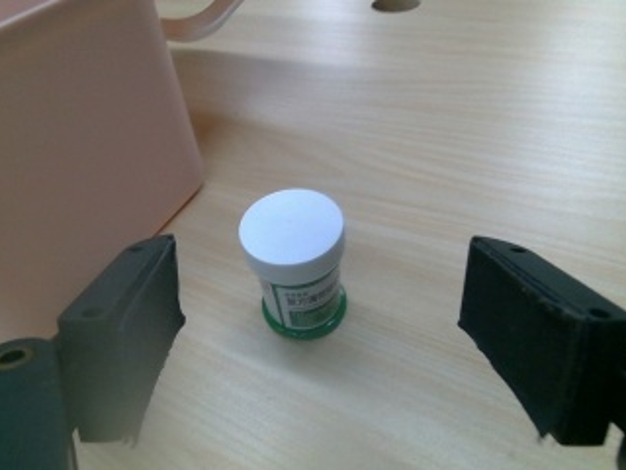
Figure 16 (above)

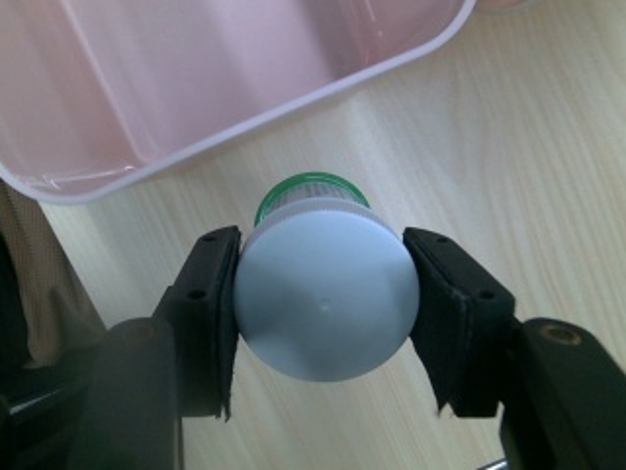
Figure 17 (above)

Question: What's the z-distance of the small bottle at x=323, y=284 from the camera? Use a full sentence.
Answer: The camera's distance to the small bottle at x=323, y=284 comes out to 8.1 centimetres.

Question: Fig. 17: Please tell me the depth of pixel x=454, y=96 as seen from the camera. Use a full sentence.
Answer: The range from the camera to pixel x=454, y=96 is 25.5 centimetres.

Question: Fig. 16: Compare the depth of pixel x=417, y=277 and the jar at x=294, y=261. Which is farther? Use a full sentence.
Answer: Measured from the camera, the farther of pixel x=417, y=277 and the jar at x=294, y=261 is pixel x=417, y=277.

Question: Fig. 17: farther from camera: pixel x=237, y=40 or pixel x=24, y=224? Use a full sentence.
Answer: Seen from the camera, of pixel x=237, y=40 and pixel x=24, y=224 the further one is pixel x=24, y=224.

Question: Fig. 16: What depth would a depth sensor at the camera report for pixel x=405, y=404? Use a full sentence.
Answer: Along the camera's viewing axis, pixel x=405, y=404 is 16.7 centimetres out.

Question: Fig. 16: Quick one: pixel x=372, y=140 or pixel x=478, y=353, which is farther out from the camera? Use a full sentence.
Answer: For pixel x=478, y=353 versus pixel x=372, y=140, the deeper object is pixel x=372, y=140.

